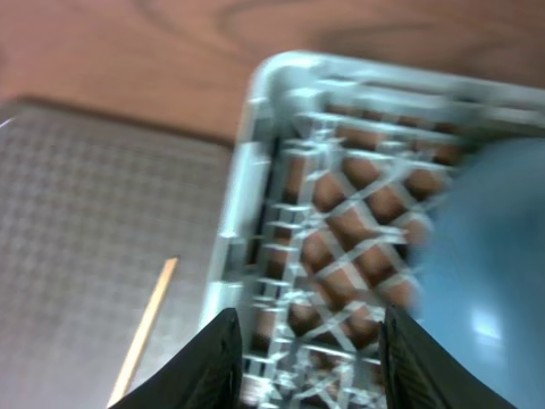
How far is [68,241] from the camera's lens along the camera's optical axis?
378 mm

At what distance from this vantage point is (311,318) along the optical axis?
12.92 inches

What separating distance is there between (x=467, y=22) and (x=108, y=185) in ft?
1.253

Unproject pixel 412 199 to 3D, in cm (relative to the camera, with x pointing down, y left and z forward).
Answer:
(-0.5, -12.6, 32.1)

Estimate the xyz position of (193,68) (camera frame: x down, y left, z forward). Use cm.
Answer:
(-13.6, 7.8, 37.5)

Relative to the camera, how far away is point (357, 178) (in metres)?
0.334

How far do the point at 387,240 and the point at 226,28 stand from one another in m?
0.261

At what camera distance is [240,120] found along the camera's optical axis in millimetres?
362

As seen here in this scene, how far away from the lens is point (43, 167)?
0.390 metres

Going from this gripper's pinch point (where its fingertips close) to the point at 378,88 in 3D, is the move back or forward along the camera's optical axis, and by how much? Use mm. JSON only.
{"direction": "forward", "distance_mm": 176}

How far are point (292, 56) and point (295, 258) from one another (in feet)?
0.561

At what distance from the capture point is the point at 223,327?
8.6 cm

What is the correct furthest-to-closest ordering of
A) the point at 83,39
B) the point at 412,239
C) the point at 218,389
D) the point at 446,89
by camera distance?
the point at 83,39 > the point at 412,239 > the point at 446,89 > the point at 218,389

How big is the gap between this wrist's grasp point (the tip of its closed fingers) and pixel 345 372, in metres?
0.250

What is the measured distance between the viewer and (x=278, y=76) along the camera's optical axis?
0.884 feet

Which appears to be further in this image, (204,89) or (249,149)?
(204,89)

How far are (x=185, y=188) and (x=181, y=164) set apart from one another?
24 millimetres

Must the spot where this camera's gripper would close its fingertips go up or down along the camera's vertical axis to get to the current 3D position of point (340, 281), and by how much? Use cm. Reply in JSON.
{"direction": "down", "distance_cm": 3.4}

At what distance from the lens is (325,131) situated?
33.5 centimetres

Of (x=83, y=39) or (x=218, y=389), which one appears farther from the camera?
(x=83, y=39)

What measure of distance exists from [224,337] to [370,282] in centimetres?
26.0

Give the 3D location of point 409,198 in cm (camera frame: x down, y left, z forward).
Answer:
(-0.6, -12.3, 32.1)

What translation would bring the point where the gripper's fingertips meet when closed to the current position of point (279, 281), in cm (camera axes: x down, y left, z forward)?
(3.4, 0.1, 23.7)

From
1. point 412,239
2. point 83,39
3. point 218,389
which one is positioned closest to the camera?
point 218,389

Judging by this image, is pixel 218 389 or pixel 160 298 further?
pixel 160 298

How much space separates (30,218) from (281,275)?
25.9cm

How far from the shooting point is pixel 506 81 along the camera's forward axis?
1.053ft
